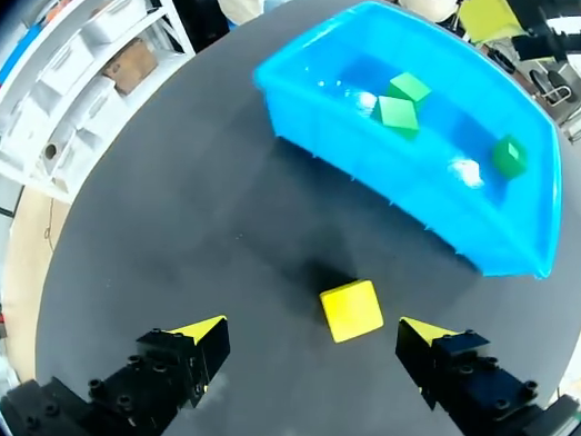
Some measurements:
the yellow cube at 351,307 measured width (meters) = 0.031
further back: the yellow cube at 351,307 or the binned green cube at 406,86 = binned green cube
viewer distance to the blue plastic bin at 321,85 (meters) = 0.181
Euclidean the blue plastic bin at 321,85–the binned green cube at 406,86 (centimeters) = 7.5
